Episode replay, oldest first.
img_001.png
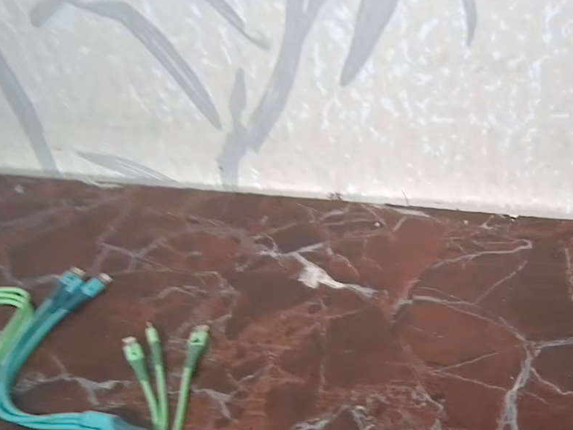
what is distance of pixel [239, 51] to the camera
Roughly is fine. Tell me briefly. The camera's distance to pixel [239, 51] comes out to 495 millimeters.
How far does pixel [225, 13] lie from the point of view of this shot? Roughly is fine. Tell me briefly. Pixel [225, 13] sits 482 millimeters from the camera.
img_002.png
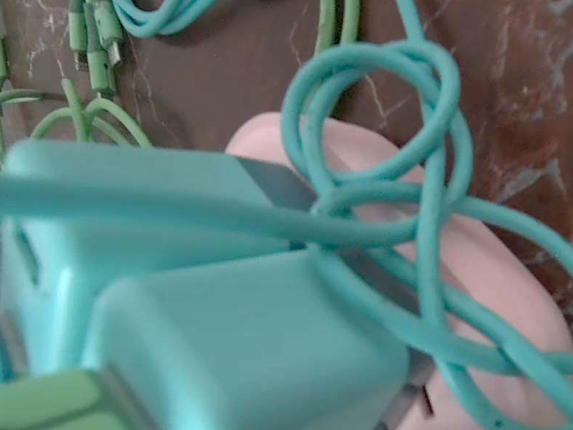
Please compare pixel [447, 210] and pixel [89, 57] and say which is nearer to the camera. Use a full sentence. Between pixel [447, 210] and pixel [89, 57], the lens is nearest to pixel [447, 210].
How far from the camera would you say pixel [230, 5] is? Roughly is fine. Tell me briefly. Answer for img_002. Pixel [230, 5] sits 179 millimeters from the camera.
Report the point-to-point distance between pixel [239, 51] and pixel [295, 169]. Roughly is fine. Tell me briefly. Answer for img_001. The straight-line distance between pixel [239, 51] and pixel [295, 169] is 109 millimeters.
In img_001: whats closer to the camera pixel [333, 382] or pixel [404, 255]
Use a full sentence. Looking at pixel [333, 382] and pixel [404, 255], the camera sits closer to pixel [333, 382].
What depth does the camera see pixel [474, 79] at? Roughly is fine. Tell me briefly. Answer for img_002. The picture puts pixel [474, 79] at a depth of 108 millimeters.
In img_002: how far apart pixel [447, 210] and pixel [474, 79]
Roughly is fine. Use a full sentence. The real-world distance between pixel [447, 210] and pixel [474, 79] is approximately 34 millimeters.
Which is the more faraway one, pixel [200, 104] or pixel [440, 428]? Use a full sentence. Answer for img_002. Comparing how far pixel [200, 104] and pixel [440, 428] are from the camera, the farther is pixel [200, 104].
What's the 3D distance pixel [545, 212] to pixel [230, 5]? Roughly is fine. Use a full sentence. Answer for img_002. A string stretched from pixel [545, 212] to pixel [230, 5] would measure 123 millimeters.
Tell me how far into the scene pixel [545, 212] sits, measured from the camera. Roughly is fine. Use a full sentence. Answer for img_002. The estimated depth of pixel [545, 212] from the camera is 94 millimeters.
